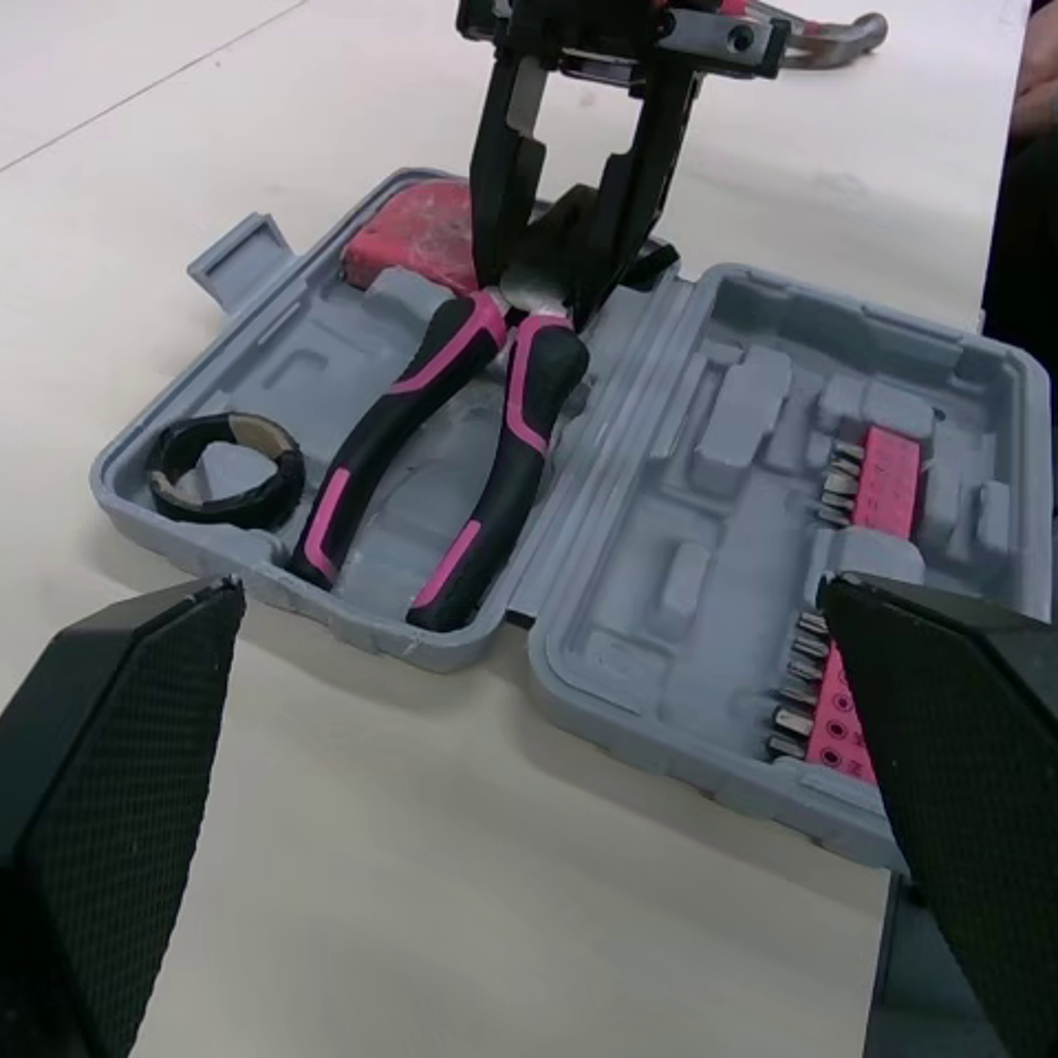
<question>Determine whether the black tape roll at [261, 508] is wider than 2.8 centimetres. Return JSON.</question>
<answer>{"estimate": true}</answer>
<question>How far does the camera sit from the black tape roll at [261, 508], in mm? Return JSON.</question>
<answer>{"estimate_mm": 233}</answer>
